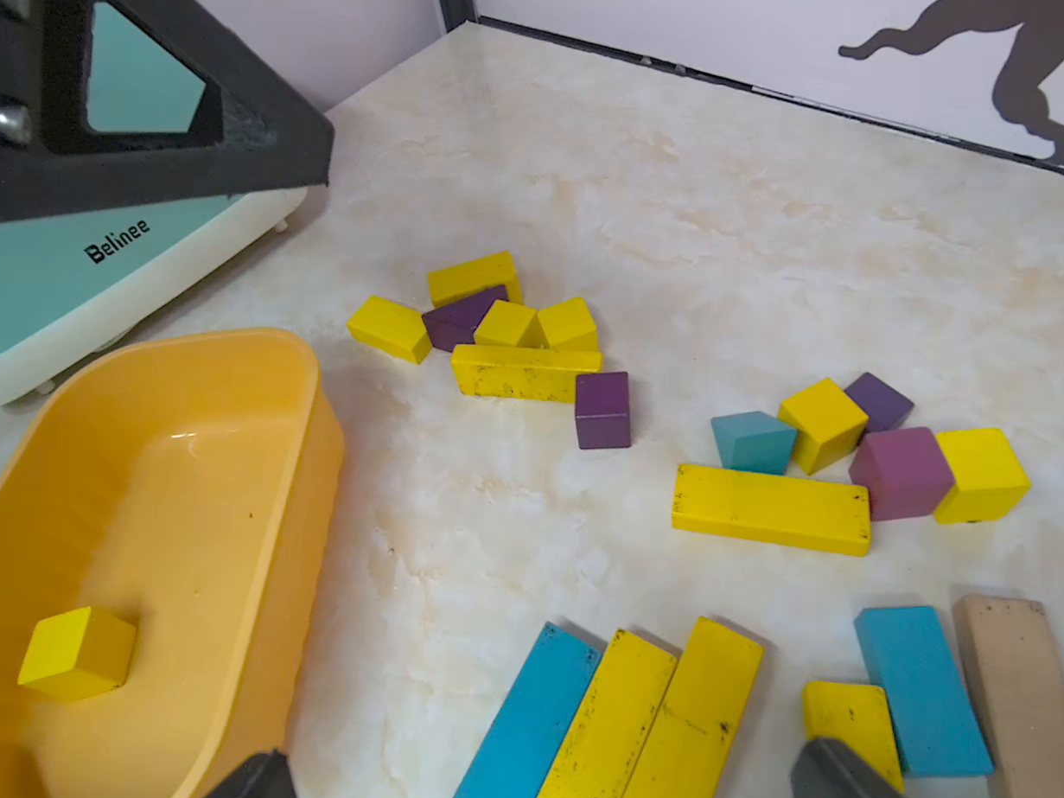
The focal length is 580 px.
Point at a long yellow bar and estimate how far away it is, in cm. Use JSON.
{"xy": [794, 511], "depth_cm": 28.0}
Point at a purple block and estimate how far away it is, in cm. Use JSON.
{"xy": [898, 464], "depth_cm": 26.9}
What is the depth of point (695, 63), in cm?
56.5
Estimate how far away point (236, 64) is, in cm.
13.6
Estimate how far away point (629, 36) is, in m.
0.592
